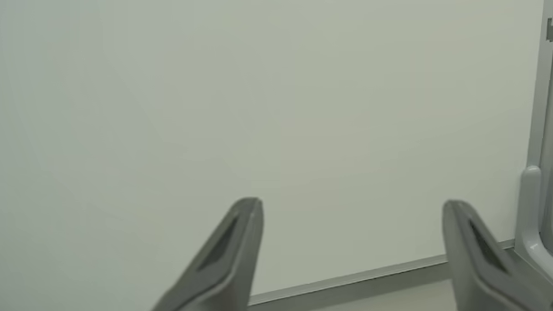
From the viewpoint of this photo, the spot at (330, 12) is 0.64 m away.
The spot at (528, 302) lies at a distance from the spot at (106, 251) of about 0.73 m.
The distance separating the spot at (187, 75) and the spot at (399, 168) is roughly 0.37 m.
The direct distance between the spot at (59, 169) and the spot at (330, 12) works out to 0.44 m.
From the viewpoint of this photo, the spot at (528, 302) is 0.07 m away.
